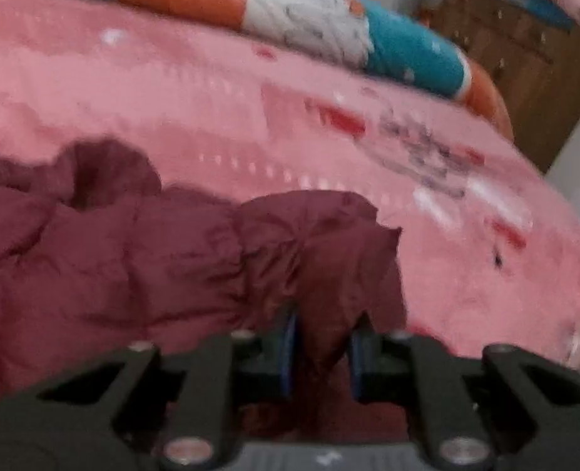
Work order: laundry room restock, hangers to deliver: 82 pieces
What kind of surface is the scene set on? It looks like a bed covered with a patterned cloth.
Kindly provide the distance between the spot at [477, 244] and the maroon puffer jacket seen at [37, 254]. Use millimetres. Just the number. 408
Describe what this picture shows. A gripper is at a dark red, puffy, quilted garment lying on a pink patterned bedspread, with a colorful rolled or cushioned shape and some brown wooden furniture behind it.
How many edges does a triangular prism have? Nine edges
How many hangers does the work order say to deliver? The work order says to deliver 82 pieces.
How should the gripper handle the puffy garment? Pinch a fold of the fabric gently and lift it slowly so it doesn't snag or tear.
